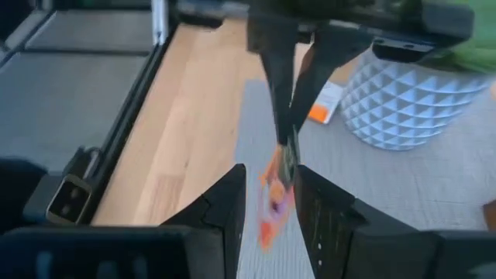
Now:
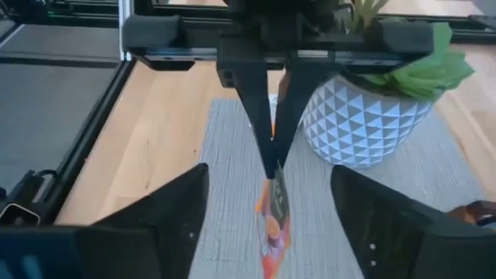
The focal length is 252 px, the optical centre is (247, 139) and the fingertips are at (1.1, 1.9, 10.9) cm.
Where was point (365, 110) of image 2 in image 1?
[416, 87]
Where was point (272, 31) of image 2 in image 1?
out of view
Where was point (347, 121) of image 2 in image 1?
[394, 99]
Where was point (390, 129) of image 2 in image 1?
[442, 106]
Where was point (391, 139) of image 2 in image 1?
[442, 117]
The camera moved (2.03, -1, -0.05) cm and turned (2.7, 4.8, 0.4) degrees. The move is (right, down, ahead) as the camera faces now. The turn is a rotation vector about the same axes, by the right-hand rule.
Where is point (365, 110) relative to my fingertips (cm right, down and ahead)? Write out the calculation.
Match in image 1: (416, 87)
Lens distortion: small, but the parallax is too slight for a reliable depth
Depth by eye ≈ 24.6 cm
Right of the camera = (x − centre x) × depth ÷ focal length = (365 − 247) × 24.6 ÷ 252 = 11.5 cm
Down from the camera = (y − centre y) × depth ÷ focal length = (110 − 139) × 24.6 ÷ 252 = -2.8 cm
From the fingertips = (right, down, depth) − fingertips = (11.5, -2.8, 24.6) − (1.1, 1.9, 10.9) = (10.4, -4.7, 13.7) cm
Between the fingers? no
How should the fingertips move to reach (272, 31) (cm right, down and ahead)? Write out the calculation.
Match in image 1: out of view, so can't triangulate
Depth by eye ≈ 14.3 cm
Right of the camera = (x − centre x) × depth ÷ focal length = (272 − 247) × 14.3 ÷ 252 = 1.4 cm
Down from the camera = (y − centre y) × depth ÷ focal length = (31 − 139) × 14.3 ÷ 252 = -6.1 cm
From the fingertips = (right, down, depth) − fingertips = (1.4, -6.1, 14.3) − (1.1, 1.9, 10.9) = (0.3, -8.0, 3.4) cm
Between the fingers? no
